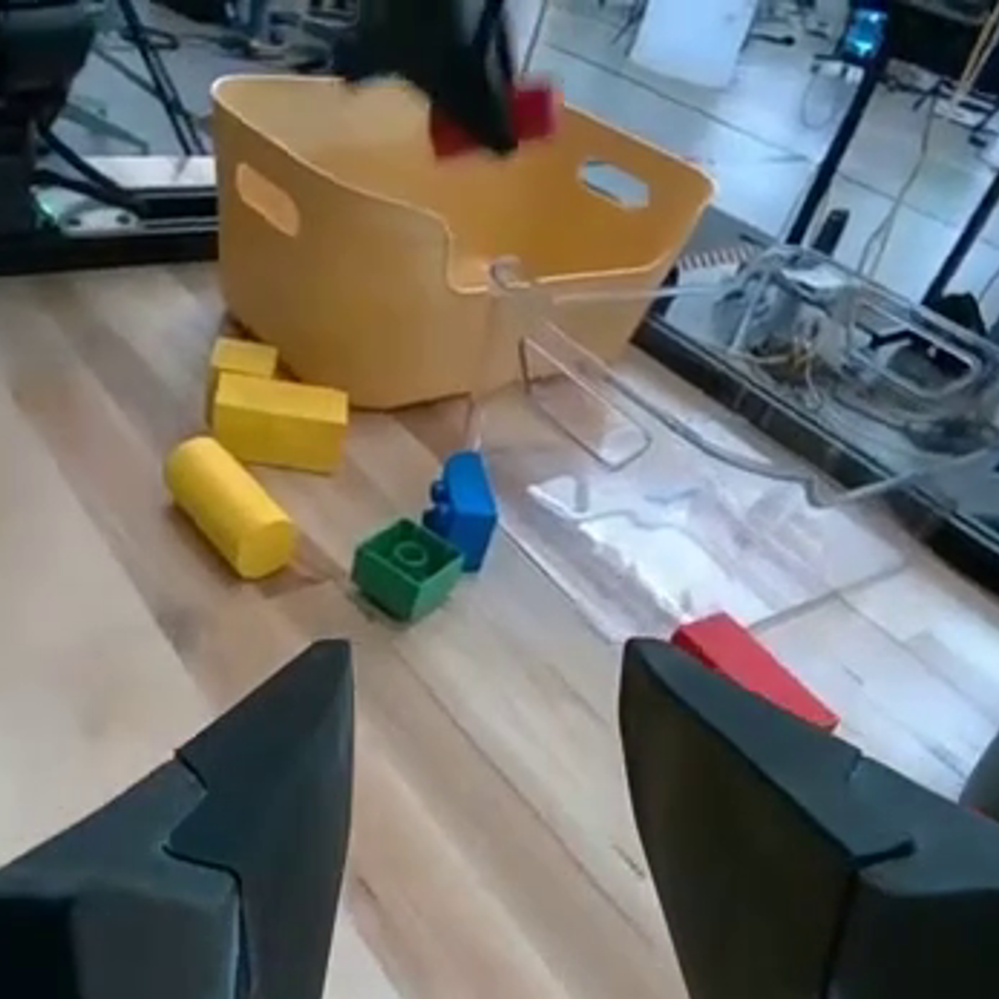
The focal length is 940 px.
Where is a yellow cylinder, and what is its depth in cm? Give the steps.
Position in the image: (217, 490)
Edges: (202, 530), (257, 483)
Apparent span = √((257 − 202)² + (530 − 483)²) = 72 px
Physical span ≈ 2.9 cm
Depth = focal length × physical span ÷ apparent span = 940 × 2.9 ÷ 72 = 37.9 cm
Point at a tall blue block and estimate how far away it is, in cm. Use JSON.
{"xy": [459, 516], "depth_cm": 39.3}
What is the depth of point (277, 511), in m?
0.374
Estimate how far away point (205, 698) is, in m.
0.328
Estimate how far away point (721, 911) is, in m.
0.077
